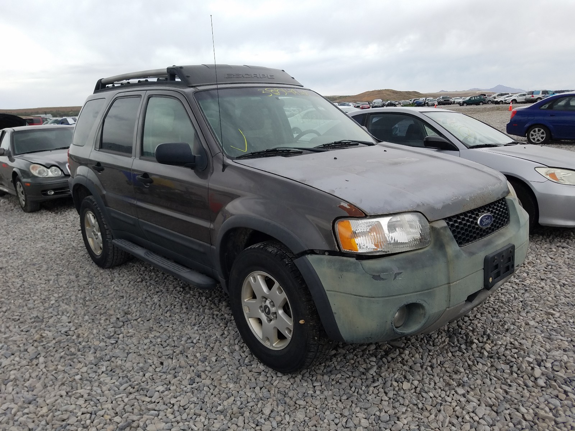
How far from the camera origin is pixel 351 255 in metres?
2.21

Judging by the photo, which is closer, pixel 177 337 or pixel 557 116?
pixel 177 337

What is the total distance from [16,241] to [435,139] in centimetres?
591

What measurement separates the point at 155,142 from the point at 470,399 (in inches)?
116

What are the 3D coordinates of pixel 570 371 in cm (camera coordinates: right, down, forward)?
(174, 96, 263)

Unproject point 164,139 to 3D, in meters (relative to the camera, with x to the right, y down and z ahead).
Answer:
(-1.01, -0.63, 3.51)

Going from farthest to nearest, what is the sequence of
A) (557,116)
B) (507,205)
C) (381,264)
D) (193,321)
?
1. (557,116)
2. (193,321)
3. (507,205)
4. (381,264)

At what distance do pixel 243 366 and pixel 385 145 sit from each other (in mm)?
2105

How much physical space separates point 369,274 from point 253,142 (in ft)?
4.73

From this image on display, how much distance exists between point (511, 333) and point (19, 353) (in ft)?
11.8

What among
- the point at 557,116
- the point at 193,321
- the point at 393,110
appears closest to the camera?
the point at 193,321

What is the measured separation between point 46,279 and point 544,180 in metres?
5.55

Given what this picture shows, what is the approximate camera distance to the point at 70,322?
362 centimetres

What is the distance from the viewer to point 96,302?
3.98m

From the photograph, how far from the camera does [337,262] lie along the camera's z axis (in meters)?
2.23

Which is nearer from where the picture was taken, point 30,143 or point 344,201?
point 344,201

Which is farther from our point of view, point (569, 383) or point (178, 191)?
point (178, 191)

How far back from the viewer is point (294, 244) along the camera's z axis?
2.36 metres

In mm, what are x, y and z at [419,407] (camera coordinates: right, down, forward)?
(747, 1086, 2414)

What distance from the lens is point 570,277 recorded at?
3943 millimetres

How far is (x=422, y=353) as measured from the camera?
2.90 m

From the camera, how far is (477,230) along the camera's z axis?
2510 mm

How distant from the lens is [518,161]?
490 centimetres
